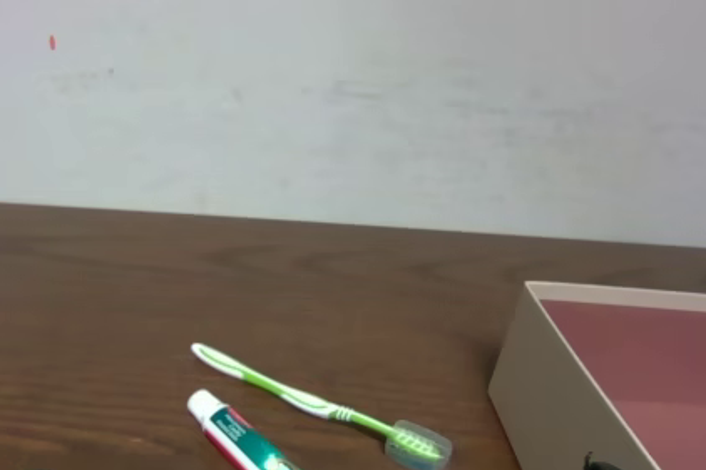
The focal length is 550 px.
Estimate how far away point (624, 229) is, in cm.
64.7
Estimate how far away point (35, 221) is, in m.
0.559
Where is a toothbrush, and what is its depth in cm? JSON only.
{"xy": [425, 449], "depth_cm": 31.6}
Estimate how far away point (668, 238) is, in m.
0.657
